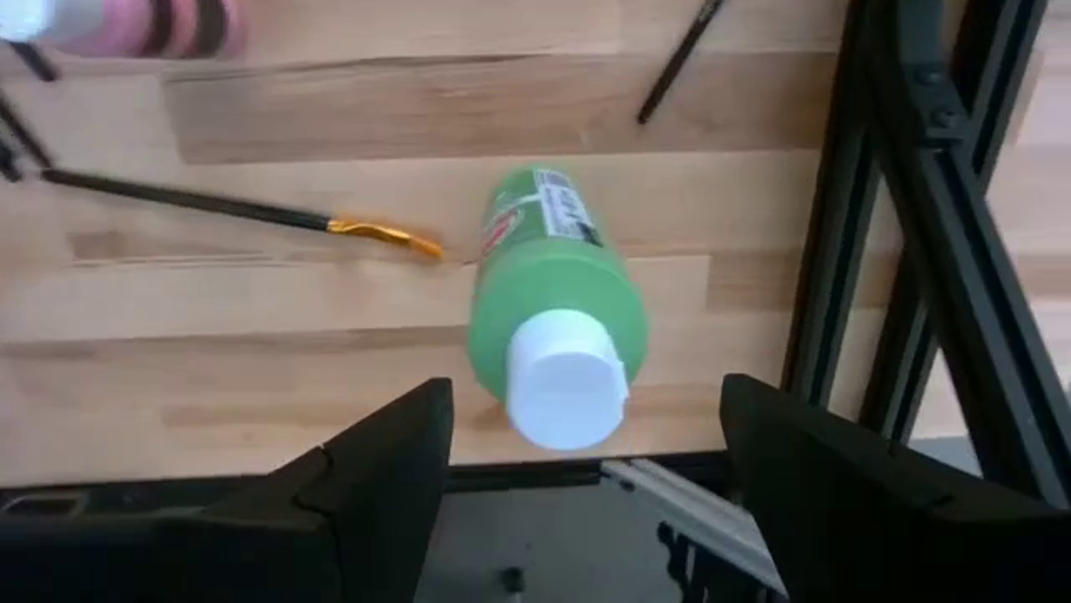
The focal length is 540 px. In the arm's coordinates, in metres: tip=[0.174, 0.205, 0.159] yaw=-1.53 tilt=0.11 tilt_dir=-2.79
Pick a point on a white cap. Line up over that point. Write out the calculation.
White cap: pixel (566, 384)
Going straight down, the gripper lands at: (592, 365)
Gap right in the picture ≈ -0.005 m
Gap up in the picture ≈ -0.005 m
Picture right, in the arm's axes = (cos(yaw), sin(yaw)) = (cos(-1.53), sin(-1.53)) = (0.041, -0.999)
Picture up, in the arm's axes = (-sin(yaw), cos(yaw)) = (0.999, 0.041)
Move = gap right · picture right + gap up · picture up = -0.005 · (0.041, -0.999) + (-0.005) · (0.999, 0.041) = (-0.005, 0.005) m
New position = tip + move = (0.174, 0.205) + (-0.005, 0.005) = (0.169, 0.210) m
Length of the move = √((-0.005)² + 0.005²) = 0.007 m
Already lined up (within 0.02 m)? 0.007 < 0.02, so yes
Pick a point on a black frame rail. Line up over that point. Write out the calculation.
Black frame rail: pixel (837, 231)
Going straight down, the gripper lands at: (592, 365)
Gap right in the picture ≈ 0.131 m
Gap up in the picture ≈ -0.019 m, after correcting for the viewing angle (in raw pixels, the point is above the landing spot)
Picture right, in the arm's axes = (cos(yaw), sin(yaw)) = (cos(-1.53), sin(-1.53)) = (0.041, -0.999)
Picture up, in the arm's axes = (-sin(yaw), cos(yaw)) = (0.999, 0.041)
Move = gap right · picture right + gap up · picture up = 0.131 · (0.041, -0.999) + (-0.019) · (0.999, 0.041) = (-0.014, -0.132) m
New position = tip + move = (0.174, 0.205) + (-0.014, -0.132) = (0.160, 0.073) m
Length of the move = √((-0.014)² + (-0.132)²) = 0.133 m
Already lined up (within 0.02 m)? 0.133 ≥ 0.02, so no
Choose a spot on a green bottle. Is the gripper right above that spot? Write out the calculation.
Green bottle: pixel (544, 287)
Going straight down, the gripper lands at: (592, 365)
Gap right in the picture ≈ -0.010 m
Gap up in the picture ≈ 0.007 m
Picture right, in the arm's axes = (cos(yaw), sin(yaw)) = (cos(-1.53), sin(-1.53)) = (0.041, -0.999)
Picture up, in the arm's axes = (-sin(yaw), cos(yaw)) = (0.999, 0.041)
Move = gap right · picture right + gap up · picture up = -0.010 · (0.041, -0.999) + 0.007 · (0.999, 0.041) = (0.007, 0.010) m
New position = tip + move = (0.174, 0.205) + (0.007, 0.010) = (0.181, 0.215) m
Length of the move = √(0.007² + 0.010²) = 0.012 m
Lined up (within 0.02 m)? 0.012 < 0.02, so yes
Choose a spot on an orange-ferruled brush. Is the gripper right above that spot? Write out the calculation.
Orange-ferruled brush: pixel (377, 230)
Going straight down, the gripper lands at: (592, 365)
Gap right in the picture ≈ -0.087 m
Gap up in the picture ≈ -0.021 m, after correcting for the viewing angle (in raw pixels, the point is above the landing spot)
Picture right, in the arm's axes = (cos(yaw), sin(yaw)) = (cos(-1.53), sin(-1.53)) = (0.041, -0.999)
Picture up, in the arm's axes = (-sin(yaw), cos(yaw)) = (0.999, 0.041)
Move = gap right · picture right + gap up · picture up = -0.087 · (0.041, -0.999) + (-0.021) · (0.999, 0.041) = (-0.025, 0.086) m
New position = tip + move = (0.174, 0.205) + (-0.025, 0.086) = (0.149, 0.291) m
Length of the move = √((-0.025)² + 0.086²) = 0.090 m
Lined up (within 0.02 m)? 0.090 ≥ 0.02, so no
